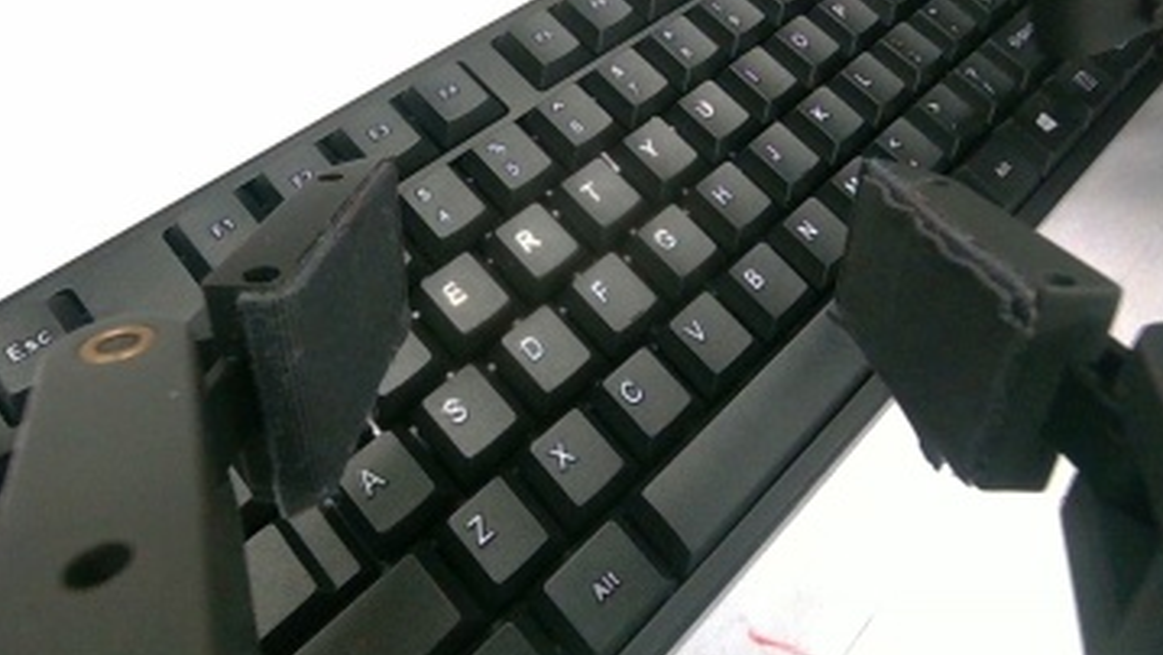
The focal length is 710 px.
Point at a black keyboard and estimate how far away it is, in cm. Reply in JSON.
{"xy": [630, 390], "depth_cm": 13.6}
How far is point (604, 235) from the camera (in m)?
0.150
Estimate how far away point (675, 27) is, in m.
0.178
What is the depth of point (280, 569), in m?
0.114
